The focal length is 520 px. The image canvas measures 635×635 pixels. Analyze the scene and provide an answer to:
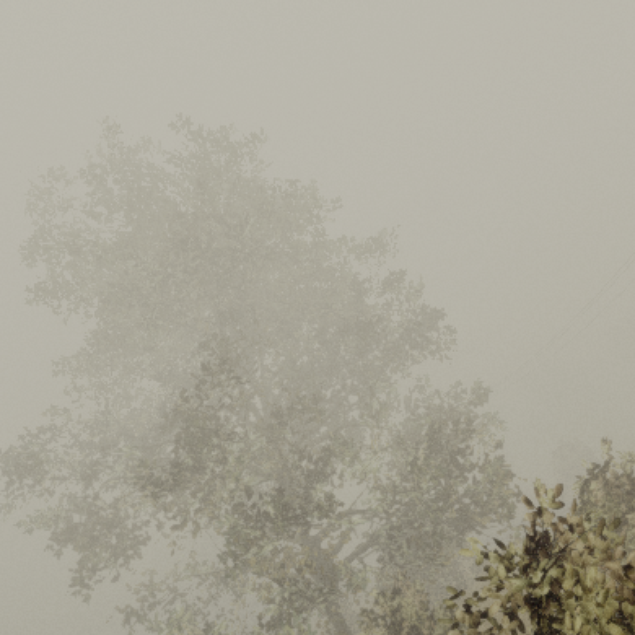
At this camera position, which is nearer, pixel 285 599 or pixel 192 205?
pixel 285 599

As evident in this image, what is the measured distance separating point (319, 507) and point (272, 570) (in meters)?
1.77

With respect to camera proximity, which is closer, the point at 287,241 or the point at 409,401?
the point at 287,241

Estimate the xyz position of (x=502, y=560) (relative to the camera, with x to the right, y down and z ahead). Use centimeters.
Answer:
(166, 218, 466)

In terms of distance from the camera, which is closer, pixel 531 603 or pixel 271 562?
pixel 531 603

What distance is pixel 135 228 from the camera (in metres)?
17.9

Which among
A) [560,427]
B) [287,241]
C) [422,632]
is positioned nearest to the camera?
[422,632]

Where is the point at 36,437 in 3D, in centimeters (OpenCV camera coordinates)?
(-930, 394, 1787)

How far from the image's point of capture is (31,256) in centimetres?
1809

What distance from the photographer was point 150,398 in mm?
24114

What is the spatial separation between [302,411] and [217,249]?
5532mm

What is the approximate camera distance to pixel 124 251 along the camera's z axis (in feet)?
51.7

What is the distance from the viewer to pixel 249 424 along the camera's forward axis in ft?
64.1

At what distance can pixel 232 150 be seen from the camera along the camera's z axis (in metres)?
17.2

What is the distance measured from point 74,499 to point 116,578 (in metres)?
3.31

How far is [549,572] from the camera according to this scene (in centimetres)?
409

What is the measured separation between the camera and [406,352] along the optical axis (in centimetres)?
1849

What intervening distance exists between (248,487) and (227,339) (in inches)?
164

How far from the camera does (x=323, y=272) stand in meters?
20.7

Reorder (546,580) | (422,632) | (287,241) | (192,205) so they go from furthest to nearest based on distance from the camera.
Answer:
(287,241) → (192,205) → (422,632) → (546,580)
